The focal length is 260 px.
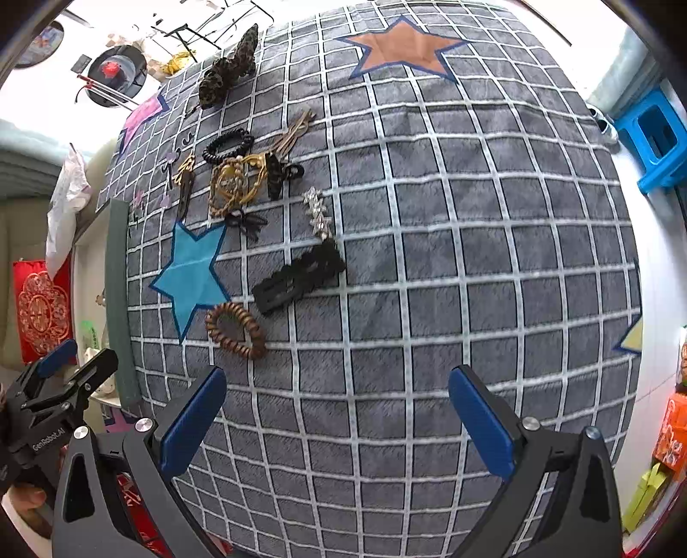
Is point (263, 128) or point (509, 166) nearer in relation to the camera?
point (509, 166)

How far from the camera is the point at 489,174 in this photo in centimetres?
16.4

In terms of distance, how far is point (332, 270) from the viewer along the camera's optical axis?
18.8 centimetres

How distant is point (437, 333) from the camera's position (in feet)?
0.567

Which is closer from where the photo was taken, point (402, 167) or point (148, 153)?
point (402, 167)

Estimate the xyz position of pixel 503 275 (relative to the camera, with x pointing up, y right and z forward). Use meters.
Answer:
(0.012, 0.119, 0.161)

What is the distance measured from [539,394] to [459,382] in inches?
4.85

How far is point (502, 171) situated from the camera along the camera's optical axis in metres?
0.161

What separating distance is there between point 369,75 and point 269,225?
0.183 metres

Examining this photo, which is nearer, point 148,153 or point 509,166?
point 509,166

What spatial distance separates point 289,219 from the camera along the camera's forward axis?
0.209 meters

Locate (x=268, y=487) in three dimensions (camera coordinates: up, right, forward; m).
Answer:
(-0.194, -0.068, 0.206)

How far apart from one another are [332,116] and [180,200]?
0.615 feet

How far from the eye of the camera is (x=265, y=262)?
213 millimetres

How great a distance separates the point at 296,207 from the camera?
208 mm

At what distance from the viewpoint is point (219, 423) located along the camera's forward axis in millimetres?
223

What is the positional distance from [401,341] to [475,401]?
0.325 ft

